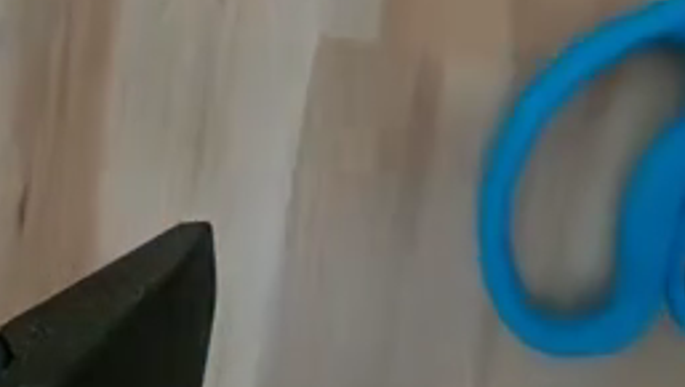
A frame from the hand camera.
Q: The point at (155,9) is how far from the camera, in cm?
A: roughly 12.0 cm
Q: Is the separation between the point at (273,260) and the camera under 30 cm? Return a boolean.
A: true
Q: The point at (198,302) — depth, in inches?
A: roughly 4.0 in
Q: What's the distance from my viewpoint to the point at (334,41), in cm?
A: roughly 12.3 cm
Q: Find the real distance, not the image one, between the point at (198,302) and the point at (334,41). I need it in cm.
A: roughly 4.3 cm
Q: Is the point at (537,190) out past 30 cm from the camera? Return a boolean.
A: false
